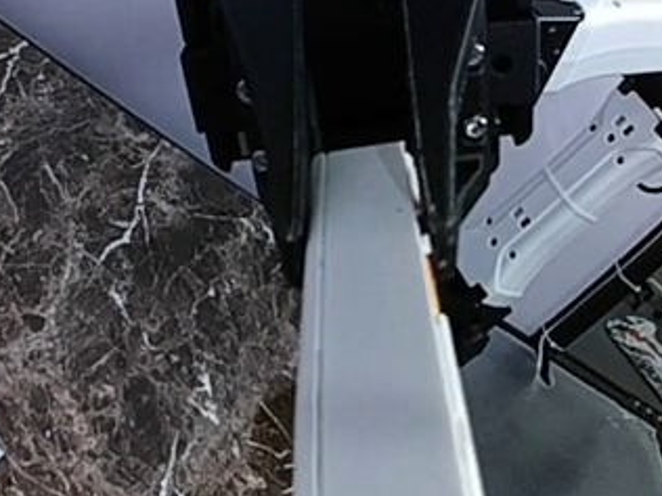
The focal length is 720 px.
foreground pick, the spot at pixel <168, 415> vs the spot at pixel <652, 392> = the spot at pixel <168, 415>
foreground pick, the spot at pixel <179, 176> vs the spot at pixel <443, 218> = the spot at pixel <443, 218>
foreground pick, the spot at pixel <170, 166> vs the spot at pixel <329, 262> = the spot at pixel <329, 262>
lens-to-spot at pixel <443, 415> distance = 93 mm
